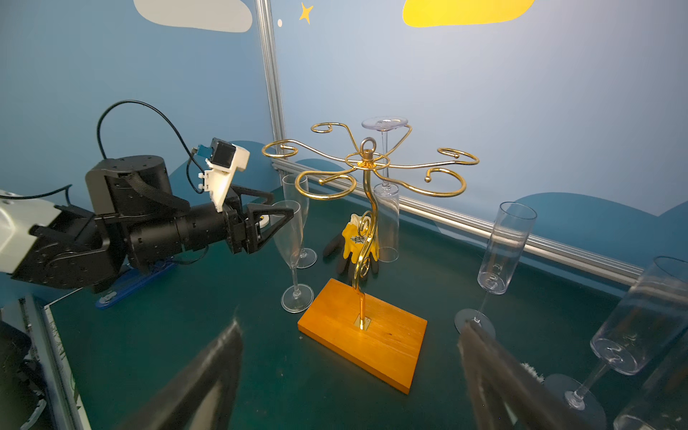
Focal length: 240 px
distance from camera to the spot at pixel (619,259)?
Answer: 50.3 centimeters
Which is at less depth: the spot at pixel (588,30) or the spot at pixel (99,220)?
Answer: The spot at pixel (99,220)
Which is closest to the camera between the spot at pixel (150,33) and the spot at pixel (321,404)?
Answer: The spot at pixel (321,404)
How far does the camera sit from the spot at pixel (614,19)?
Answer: 39.4 centimeters
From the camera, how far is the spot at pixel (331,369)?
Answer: 39.8 centimeters
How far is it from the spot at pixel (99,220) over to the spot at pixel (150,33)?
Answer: 55.7 centimeters
